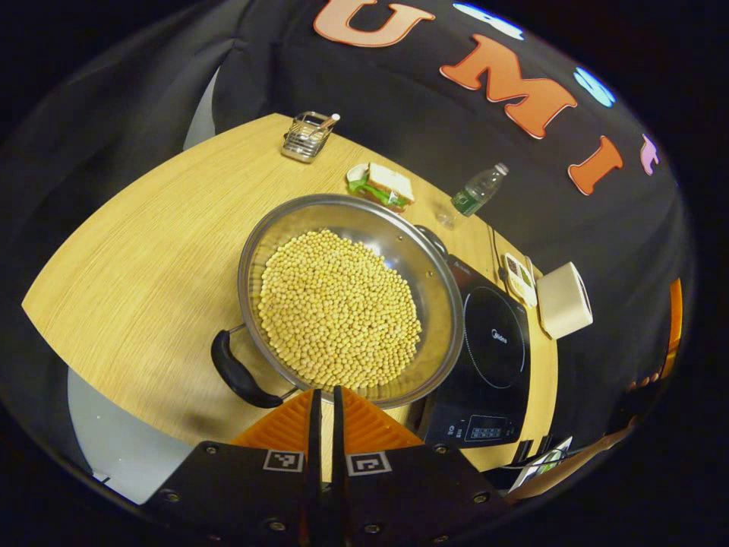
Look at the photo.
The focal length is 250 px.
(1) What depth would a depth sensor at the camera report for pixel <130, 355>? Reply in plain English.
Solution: Close to 13.0 cm.
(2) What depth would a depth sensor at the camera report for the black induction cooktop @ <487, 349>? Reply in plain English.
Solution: Close to 31.7 cm.
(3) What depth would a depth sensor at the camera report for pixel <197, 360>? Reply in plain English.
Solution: Close to 17.0 cm.
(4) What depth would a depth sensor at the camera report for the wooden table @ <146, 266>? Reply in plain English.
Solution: Close to 18.4 cm.
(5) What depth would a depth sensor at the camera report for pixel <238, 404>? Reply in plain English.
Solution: Close to 16.6 cm.
